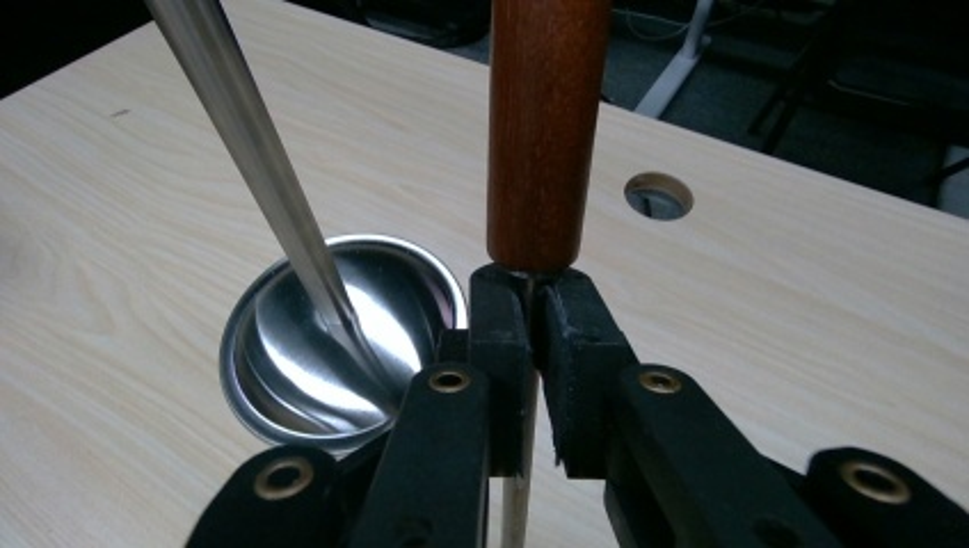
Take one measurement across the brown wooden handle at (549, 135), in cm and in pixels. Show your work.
Physical size: about 1.8 cm
Edges: (489, 134), (592, 137)
Size in pixels = sqrt((592 - 489)^2 + (137 - 134)^2) = 103 px
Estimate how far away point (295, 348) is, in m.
0.290
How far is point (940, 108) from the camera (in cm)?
85.4
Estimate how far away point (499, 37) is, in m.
0.078
